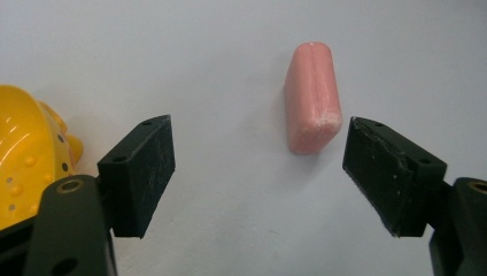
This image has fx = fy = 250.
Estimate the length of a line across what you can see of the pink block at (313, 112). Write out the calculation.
Actual size ≈ 8.6 cm
Edges: (308, 43), (316, 153)
Size in the image = √((316 - 308)² + (153 - 43)²) = 110 px
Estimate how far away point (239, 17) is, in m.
0.27
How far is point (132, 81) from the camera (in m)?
0.24
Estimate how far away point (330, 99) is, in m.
0.17
